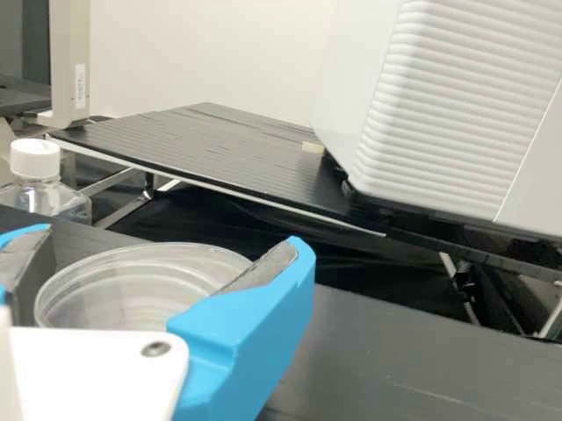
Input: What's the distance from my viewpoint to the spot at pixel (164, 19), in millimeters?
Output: 1059 mm.
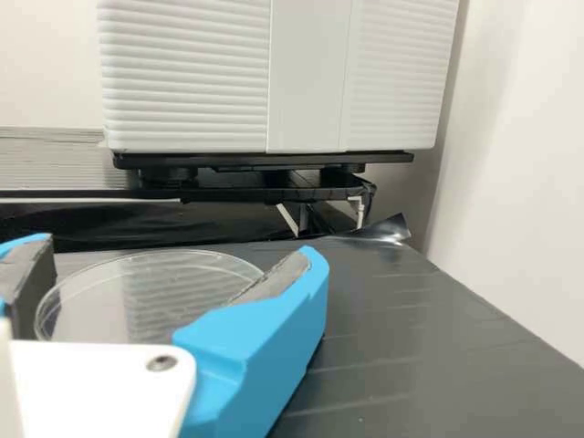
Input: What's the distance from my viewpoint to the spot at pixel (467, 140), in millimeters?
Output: 435 mm.
